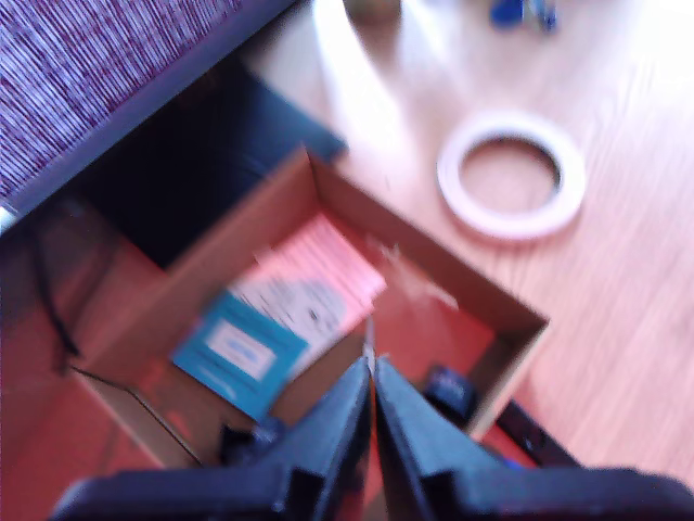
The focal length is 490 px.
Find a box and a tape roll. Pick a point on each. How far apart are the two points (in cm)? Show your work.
Box: pixel (439, 314), depth: about 35.9 cm
Tape roll: pixel (555, 214), depth: about 37.8 cm
Difference in the image plane: about 11.9 cm
Depth difference = 37.8 - 35.9 = 1.9 cm
Distance = sqrt(difference in the image plane^2 + depth difference^2) = sqrt(11.9^2 + 1.9^2) = 12.1 cm
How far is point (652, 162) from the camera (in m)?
0.407
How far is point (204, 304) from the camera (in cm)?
35.9
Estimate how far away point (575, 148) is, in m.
0.416
